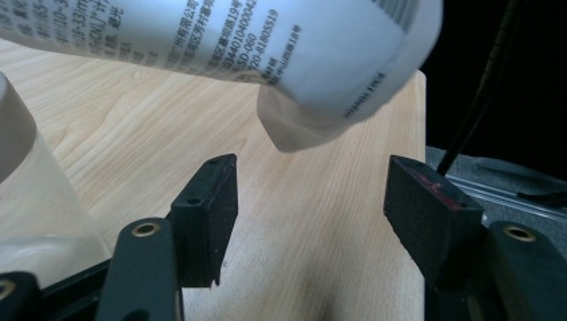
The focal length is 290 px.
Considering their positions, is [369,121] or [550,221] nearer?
[369,121]

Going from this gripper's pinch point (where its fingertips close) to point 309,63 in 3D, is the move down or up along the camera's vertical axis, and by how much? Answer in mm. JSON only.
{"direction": "up", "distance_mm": 34}

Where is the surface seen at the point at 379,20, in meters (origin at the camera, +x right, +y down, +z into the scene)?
(0.026, -0.038, 0.078)

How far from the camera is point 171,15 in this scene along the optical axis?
0.069 meters

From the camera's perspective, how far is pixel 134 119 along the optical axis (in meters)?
0.237

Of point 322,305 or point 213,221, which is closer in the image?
point 213,221

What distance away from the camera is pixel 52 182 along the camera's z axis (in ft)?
0.321

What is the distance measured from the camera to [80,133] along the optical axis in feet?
0.719

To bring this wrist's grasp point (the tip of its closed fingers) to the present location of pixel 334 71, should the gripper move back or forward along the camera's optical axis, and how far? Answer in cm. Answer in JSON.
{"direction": "back", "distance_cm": 3.1}

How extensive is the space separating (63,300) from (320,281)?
10.6 cm

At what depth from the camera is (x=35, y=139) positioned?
3.52 inches

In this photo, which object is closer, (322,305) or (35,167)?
(35,167)

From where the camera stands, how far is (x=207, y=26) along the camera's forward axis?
0.236 feet

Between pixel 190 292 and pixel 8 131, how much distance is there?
0.304ft

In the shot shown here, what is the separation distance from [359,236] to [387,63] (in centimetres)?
10.5

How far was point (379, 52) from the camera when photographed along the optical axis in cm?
8.1

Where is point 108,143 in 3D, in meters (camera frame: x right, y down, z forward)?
(-0.128, -0.012, 0.211)

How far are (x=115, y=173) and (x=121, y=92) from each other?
0.118 metres

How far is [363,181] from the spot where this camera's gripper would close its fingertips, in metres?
0.093

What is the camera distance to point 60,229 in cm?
10.1

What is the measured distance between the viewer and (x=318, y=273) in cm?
14.3

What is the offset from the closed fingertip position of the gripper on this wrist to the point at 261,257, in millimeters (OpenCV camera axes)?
(-21, 42, 34)

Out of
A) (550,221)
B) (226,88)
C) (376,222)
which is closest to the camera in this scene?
(376,222)

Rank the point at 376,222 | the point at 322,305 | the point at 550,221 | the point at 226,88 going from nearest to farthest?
the point at 322,305 < the point at 376,222 < the point at 226,88 < the point at 550,221

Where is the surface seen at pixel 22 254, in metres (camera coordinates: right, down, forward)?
(-0.078, 0.028, 0.086)

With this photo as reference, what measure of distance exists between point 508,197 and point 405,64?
1358mm
